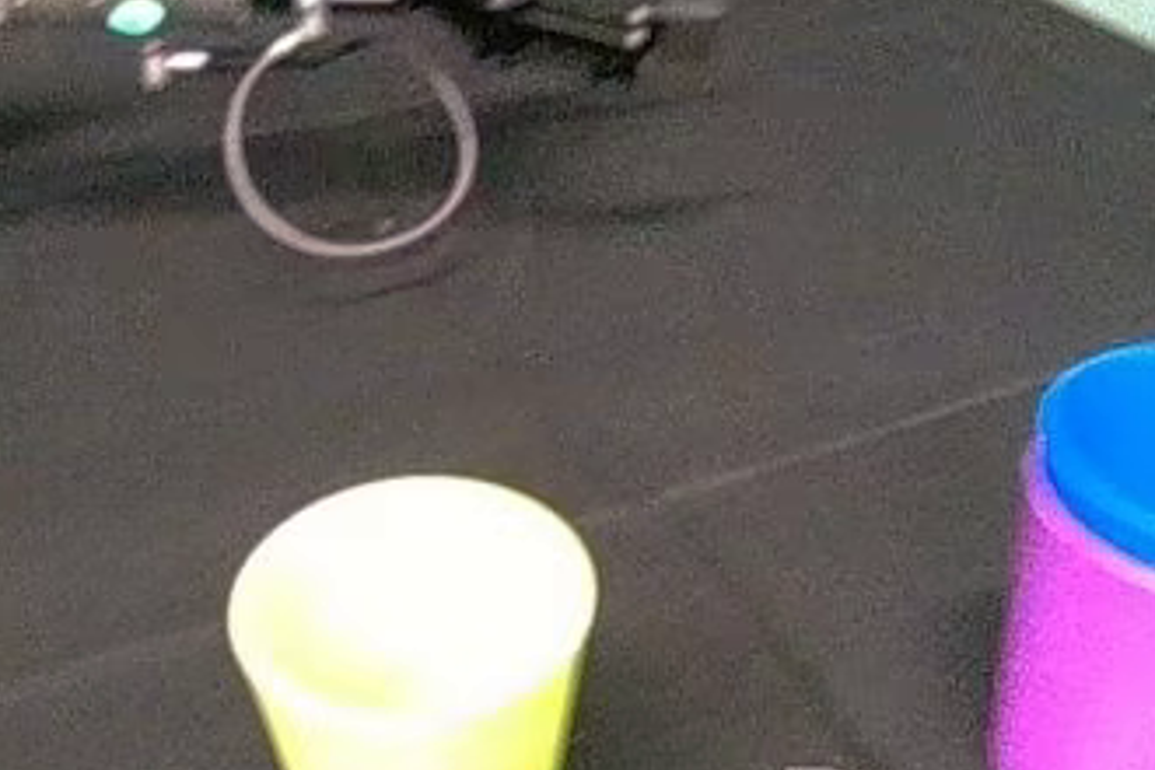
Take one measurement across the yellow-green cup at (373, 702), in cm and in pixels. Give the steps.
Actual size ≈ 5.9 cm
Endpoints: (246, 676), (565, 741)
Size in pixels = √((565 − 246)² + (741 − 676)²) = 326 px
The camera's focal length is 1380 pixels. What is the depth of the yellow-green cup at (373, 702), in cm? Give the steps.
Depth = focal length × actual size / size in pixels = 1380 × 5.9 / 326 = 25.0 cm
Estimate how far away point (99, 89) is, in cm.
63.0
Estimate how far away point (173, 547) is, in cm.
38.8
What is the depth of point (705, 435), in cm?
41.0
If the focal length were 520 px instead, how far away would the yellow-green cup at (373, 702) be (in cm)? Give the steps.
Depth = focal length × actual size / size in pixels = 520 × 5.9 / 326 = 9.4 cm
